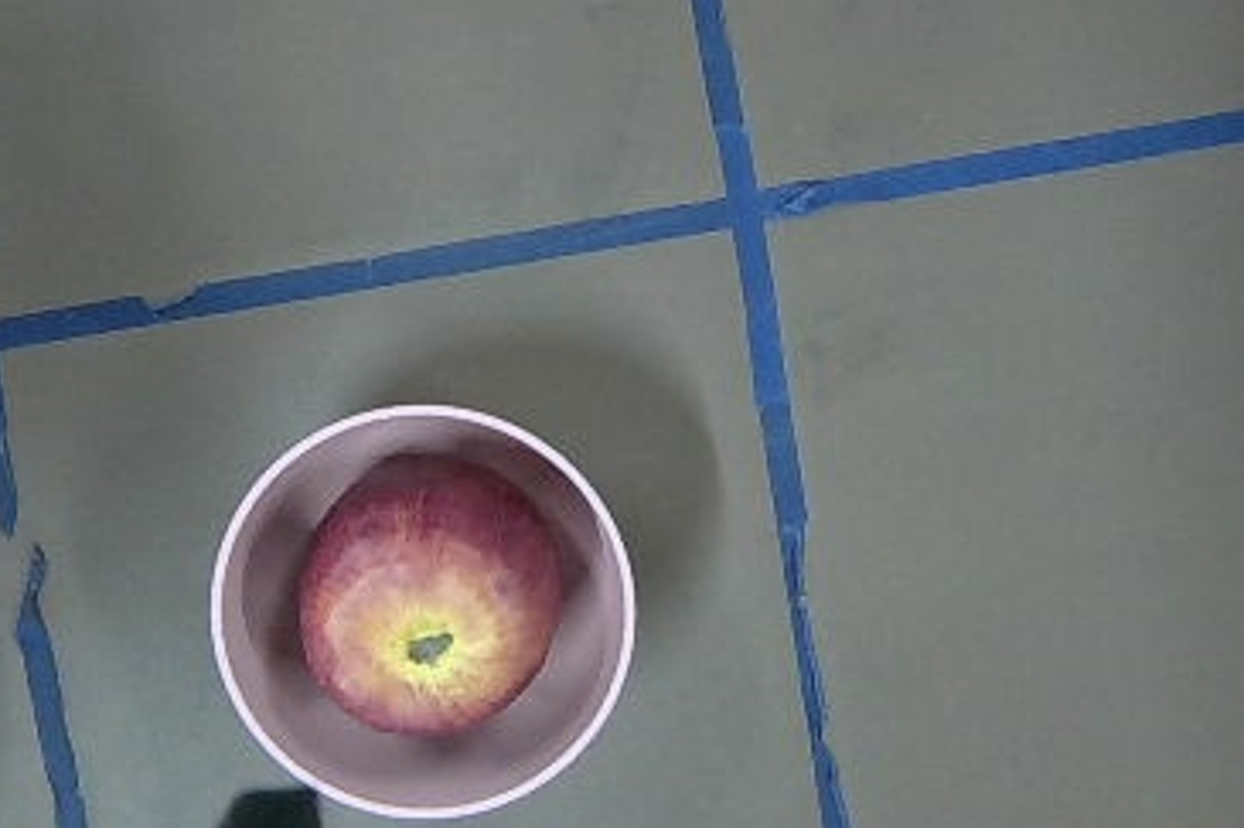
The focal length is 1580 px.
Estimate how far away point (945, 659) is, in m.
0.504
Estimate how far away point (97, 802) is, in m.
0.508
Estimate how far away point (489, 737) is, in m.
0.481
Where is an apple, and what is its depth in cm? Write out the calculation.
Position in the image: (434, 580)
Opposite edges: (431, 458), (431, 734)
Span in pixels = 734 - 458 = 276 px
Real span ≈ 7.8 cm
Distance = focal length × real span / span in pixels = 1580 × 7.8 / 276 = 44.7 cm
